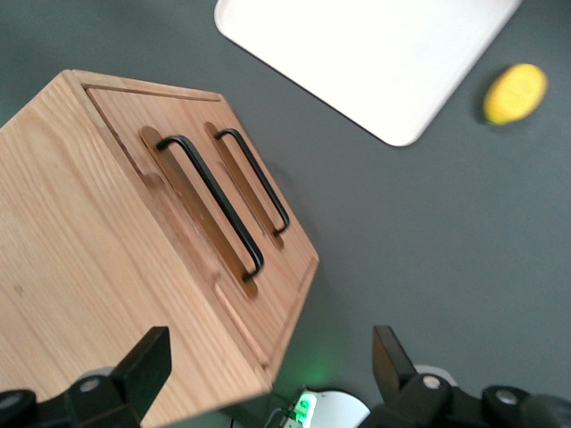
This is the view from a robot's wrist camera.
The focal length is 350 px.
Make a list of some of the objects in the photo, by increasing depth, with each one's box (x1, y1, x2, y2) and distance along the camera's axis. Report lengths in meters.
1. wooden cabinet: [0, 71, 318, 425]; 0.290 m
2. yellow lemon: [484, 63, 548, 125]; 0.456 m
3. white tray: [215, 0, 521, 146]; 0.515 m

